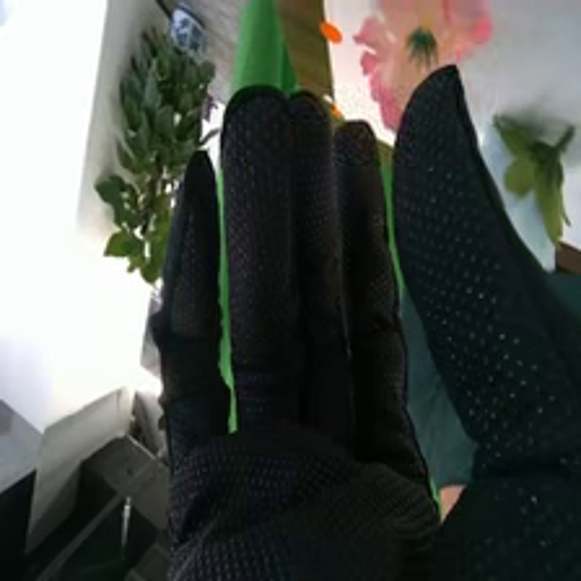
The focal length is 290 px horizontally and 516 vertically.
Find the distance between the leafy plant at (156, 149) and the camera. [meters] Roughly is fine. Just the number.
2.2
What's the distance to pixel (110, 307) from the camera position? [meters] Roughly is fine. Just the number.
2.3
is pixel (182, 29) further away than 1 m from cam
Yes.
